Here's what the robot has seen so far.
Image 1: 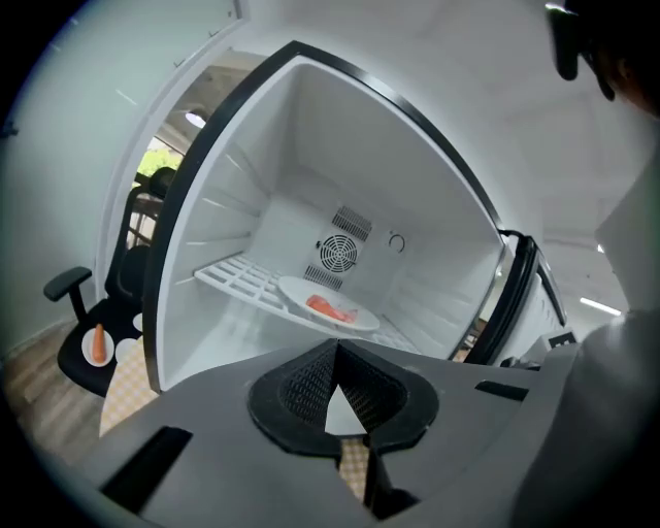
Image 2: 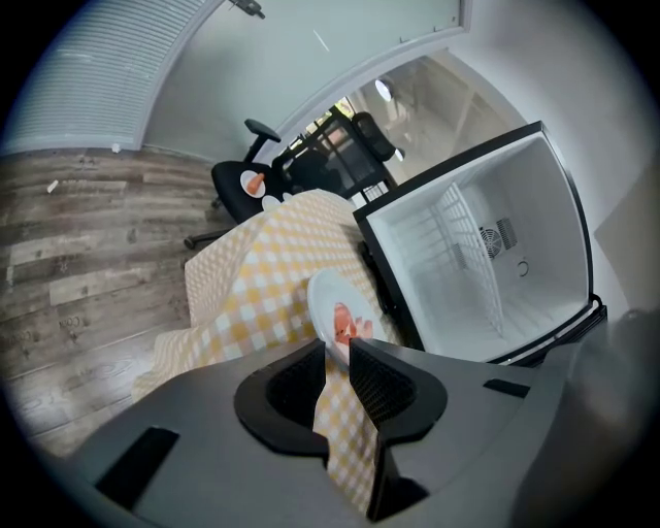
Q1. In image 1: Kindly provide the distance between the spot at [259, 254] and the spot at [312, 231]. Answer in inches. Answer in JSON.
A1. {"estimate_in": 4.7}

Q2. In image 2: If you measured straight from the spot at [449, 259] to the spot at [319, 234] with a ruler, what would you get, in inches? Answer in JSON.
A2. {"estimate_in": 15.6}

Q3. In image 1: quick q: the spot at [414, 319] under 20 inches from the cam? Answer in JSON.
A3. {"estimate": true}

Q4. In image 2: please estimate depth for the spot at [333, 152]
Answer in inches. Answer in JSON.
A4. {"estimate_in": 32.9}

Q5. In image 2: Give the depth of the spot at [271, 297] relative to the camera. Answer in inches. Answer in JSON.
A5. {"estimate_in": 4.7}

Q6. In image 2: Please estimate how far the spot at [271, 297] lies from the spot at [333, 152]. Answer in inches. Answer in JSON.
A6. {"estimate_in": 39.7}

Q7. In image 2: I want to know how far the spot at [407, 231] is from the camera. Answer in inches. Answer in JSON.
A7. {"estimate_in": 17.0}

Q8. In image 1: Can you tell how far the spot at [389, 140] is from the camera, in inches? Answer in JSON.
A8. {"estimate_in": 5.6}

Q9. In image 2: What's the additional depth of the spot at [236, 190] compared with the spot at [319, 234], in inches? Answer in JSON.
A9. {"estimate_in": 10.7}

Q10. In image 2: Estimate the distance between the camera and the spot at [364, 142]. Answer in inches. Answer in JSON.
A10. {"estimate_in": 32.5}

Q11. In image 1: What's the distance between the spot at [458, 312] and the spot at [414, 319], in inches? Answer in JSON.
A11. {"estimate_in": 3.6}

